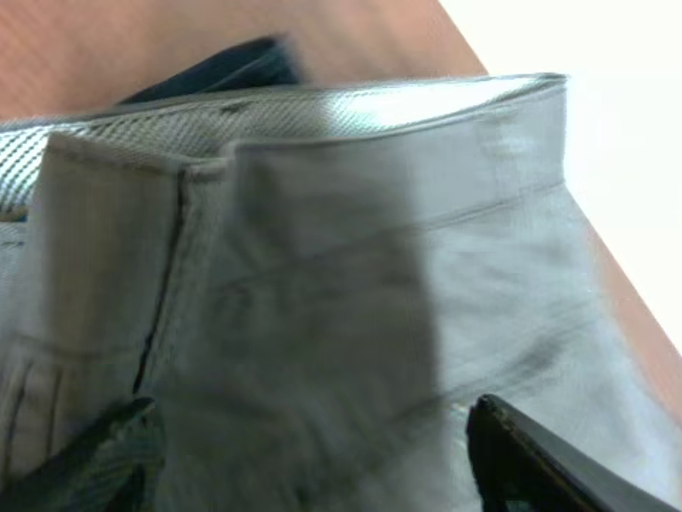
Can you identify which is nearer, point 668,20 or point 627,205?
point 668,20

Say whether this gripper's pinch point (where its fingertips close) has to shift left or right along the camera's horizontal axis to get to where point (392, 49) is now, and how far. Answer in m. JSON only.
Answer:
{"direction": "right", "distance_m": 0.041}

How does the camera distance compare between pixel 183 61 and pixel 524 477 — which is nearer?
pixel 524 477

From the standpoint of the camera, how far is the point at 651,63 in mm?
298

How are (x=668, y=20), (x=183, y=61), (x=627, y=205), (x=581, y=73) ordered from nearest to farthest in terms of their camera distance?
(x=183, y=61) → (x=668, y=20) → (x=581, y=73) → (x=627, y=205)

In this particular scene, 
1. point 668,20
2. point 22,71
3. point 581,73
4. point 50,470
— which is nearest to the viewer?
point 50,470

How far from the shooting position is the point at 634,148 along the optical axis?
33.8 centimetres

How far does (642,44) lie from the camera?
0.964 ft

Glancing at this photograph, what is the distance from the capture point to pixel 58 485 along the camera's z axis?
6.0cm

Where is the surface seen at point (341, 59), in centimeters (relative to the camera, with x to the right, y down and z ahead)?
(0.0, -12.3, 28.8)

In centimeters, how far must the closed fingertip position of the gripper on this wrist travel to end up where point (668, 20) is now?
32.2

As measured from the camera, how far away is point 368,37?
1.005 ft

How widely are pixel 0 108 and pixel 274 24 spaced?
151 mm

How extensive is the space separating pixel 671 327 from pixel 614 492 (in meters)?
0.455

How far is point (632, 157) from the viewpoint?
342 millimetres

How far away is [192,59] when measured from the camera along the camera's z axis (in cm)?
23.2

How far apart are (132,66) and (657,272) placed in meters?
0.420

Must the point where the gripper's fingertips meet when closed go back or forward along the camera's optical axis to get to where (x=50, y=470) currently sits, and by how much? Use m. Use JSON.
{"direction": "back", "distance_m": 0.033}

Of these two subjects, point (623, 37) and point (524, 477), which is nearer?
point (524, 477)

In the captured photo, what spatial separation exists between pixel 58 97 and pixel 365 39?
7.58 inches

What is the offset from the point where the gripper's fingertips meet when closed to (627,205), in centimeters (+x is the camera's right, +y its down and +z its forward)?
(22.9, -7.3, 27.5)

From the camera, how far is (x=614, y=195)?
0.369m

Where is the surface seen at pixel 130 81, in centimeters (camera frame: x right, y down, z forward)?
(-10.0, -8.2, 21.2)

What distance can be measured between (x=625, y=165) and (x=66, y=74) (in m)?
0.366

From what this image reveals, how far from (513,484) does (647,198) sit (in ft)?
1.154

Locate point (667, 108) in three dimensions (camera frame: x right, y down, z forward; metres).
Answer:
(0.213, -0.096, 0.311)

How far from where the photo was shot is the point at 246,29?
9.99 inches
